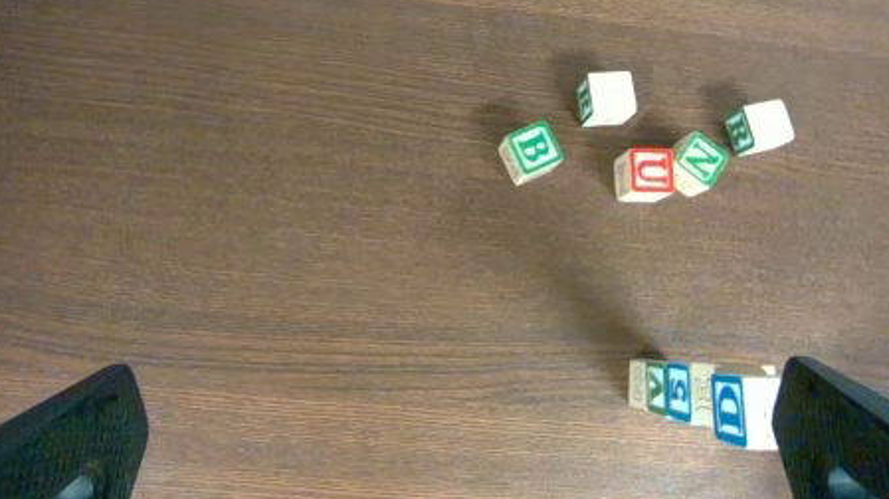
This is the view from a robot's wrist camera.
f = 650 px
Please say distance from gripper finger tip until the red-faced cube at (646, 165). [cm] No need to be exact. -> roughly 36 cm
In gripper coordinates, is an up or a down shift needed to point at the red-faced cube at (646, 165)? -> down
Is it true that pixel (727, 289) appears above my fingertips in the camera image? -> yes
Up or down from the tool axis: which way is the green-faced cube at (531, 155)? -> down
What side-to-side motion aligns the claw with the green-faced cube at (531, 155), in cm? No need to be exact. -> 4 cm to the right
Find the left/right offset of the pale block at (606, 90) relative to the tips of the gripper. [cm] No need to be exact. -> 10 cm to the right
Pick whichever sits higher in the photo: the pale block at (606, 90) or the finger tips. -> the pale block at (606, 90)
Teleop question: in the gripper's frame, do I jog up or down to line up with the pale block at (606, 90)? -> down
